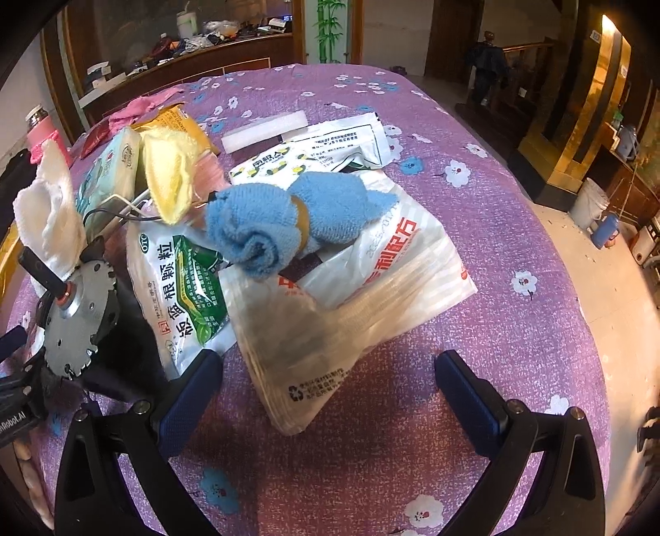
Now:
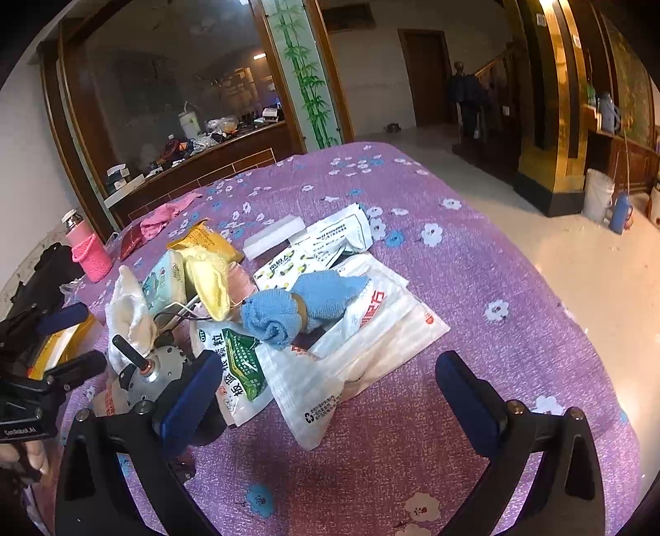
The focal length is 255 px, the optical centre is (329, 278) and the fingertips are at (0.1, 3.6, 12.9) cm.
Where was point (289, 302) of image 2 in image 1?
[287, 207]
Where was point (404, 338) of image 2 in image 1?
[433, 291]
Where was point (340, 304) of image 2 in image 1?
[357, 225]
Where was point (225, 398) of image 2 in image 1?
[167, 339]
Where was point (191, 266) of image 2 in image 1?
[148, 146]
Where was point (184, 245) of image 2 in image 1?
[147, 128]
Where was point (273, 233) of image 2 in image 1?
[265, 125]
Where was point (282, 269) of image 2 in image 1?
[271, 167]
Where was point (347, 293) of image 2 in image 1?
[370, 212]
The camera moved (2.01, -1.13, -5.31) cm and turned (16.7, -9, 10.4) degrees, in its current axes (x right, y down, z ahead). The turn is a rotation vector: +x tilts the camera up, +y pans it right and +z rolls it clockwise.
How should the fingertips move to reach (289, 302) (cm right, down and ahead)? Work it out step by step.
Same point in image 1: (287, 207)
Lens distortion: small
Corrected for the turn = (287, 207) rotated by (-16.7, 9, -10.4) degrees = (323, 288)
Disparity in x = 323 - 289 = 34 px
Pixels from centre = 323 - 329 = -6 px
Depth = (focal length * move right - pixels from centre * move ahead) / disparity = (255 * 2.01 - (-6) * (-5.31)) / 34 = (512.55 - 31.86) / 34 = 480.69 / 34 = 14.1 cm
Right of the camera = (x - centre x) * depth / focal length = (289 - 329) * 14.1 / 255 = -2.2 cm
Down from the camera = (y - centre y) * depth / focal length = (302 - 278) * 14.1 / 255 = 1.3 cm
From the fingertips = (right, down, depth) - fingertips = (-2.2, 1.3, 14.1) - (0.1, 3.6, 12.9) = (-2.3, -2.3, 1.2) cm
Between the fingers? no
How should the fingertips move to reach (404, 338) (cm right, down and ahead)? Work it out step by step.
Same point in image 1: (433, 291)
Lens distortion: small
Corrected for the turn = (433, 291) rotated by (-16.7, 9, -10.4) degrees = (498, 347)
Disparity in x = 498 - 404 = 94 px
Pixels from centre = 498 - 329 = 169 px
Depth = (focal length * move right - pixels from centre * move ahead) / disparity = (255 * 2.01 - 169 * (-5.31)) / 94 = (512.55 - (-897.39)) / 94 = 1409.94 / 94 = 15.0 cm
Right of the camera ≈ 4.7 cm
Down from the camera ≈ 3.7 cm
From the fingertips = (right, down, depth) - fingertips = (4.7, 3.7, 15.0) - (0.1, 3.6, 12.9) = (4.6, 0.1, 2.1) cm
Between the fingers? no
